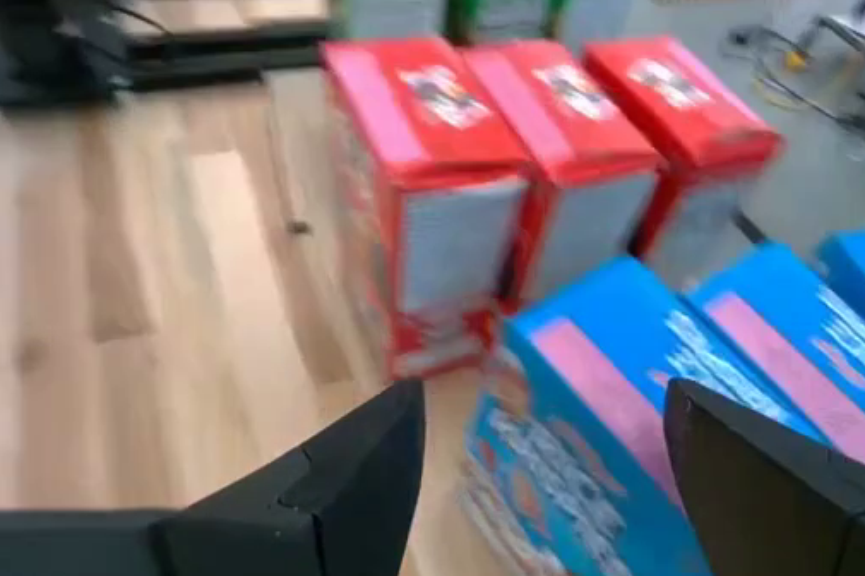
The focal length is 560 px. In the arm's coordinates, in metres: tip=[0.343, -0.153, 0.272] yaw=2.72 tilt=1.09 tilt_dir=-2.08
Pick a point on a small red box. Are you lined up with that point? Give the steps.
Small red box: at (720, 144)
Spot straight below the gripper: below the picture
Gap right in the picture ≈ 0.064 m
Gap up in the picture ≈ 0.104 m
Picture right, in the arm's axes = (cos(yaw), sin(yaw)) = (cos(2.72), sin(2.72)) = (-0.912, 0.409)
Picture up, in the arm's axes = (-sin(yaw), cos(yaw)) = (-0.409, -0.912)
Move = gap right * picture right + gap up * picture up = 0.064 * (-0.912, 0.409) + 0.104 * (-0.409, -0.912) = (-0.101, -0.069) m
New position = tip + move = (0.343, -0.153) + (-0.101, -0.069) = (0.242, -0.222) m
Length of the move = sqrt((-0.101)^2 + (-0.069)^2) = 0.122 m
Lined up (within 0.02 m)? 0.122 >= 0.02, so no
